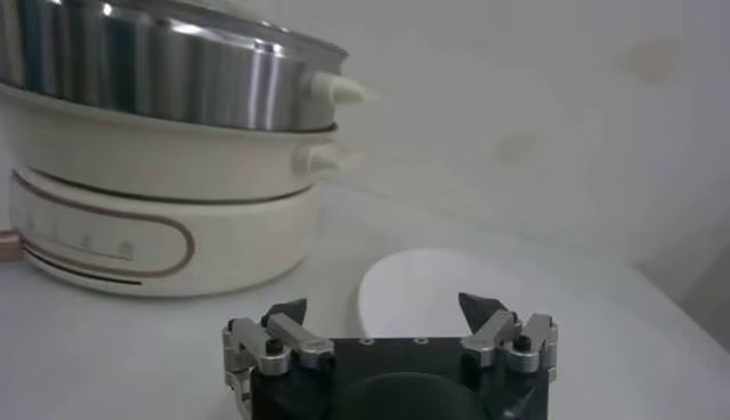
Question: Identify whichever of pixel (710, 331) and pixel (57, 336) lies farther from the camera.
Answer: Pixel (710, 331)

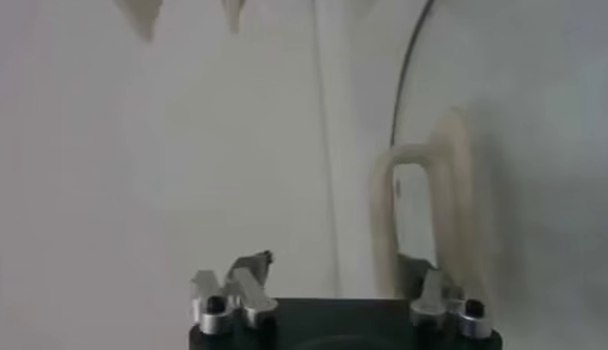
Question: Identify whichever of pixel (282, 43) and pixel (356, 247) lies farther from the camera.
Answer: Pixel (282, 43)

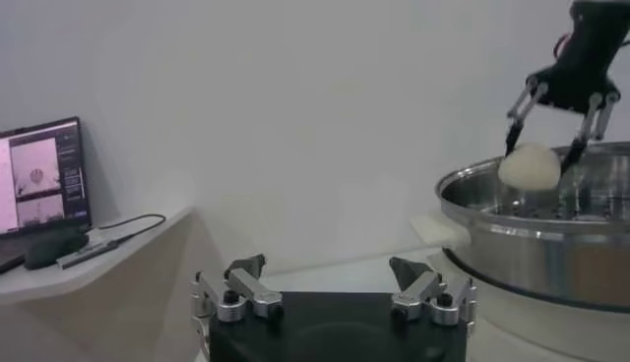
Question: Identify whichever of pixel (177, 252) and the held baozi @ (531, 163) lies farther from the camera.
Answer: Pixel (177, 252)

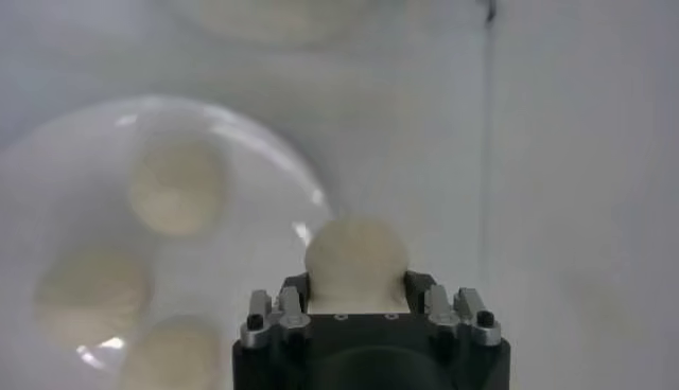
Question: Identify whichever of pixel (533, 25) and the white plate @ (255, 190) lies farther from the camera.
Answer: Pixel (533, 25)

